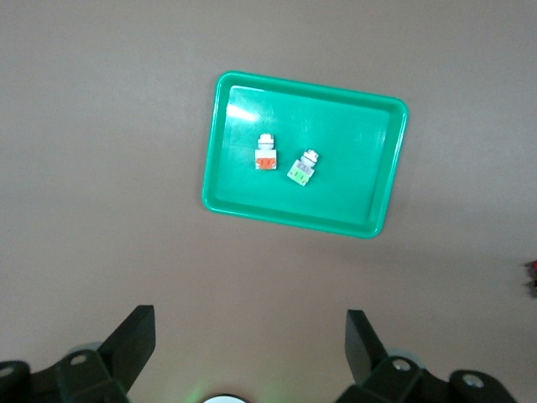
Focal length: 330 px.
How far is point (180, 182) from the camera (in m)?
0.620
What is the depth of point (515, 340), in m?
0.654
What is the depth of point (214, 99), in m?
0.568
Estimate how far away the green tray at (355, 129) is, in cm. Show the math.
Actual size ≈ 33.5 cm
Edge pixels: (209, 139), (395, 170)
Size in pixels = sqrt((395 - 209)^2 + (170 - 139)^2) = 189 px
Depth = focal length * actual size / size in pixels = 330 * 33.5 / 189 = 58.5 cm
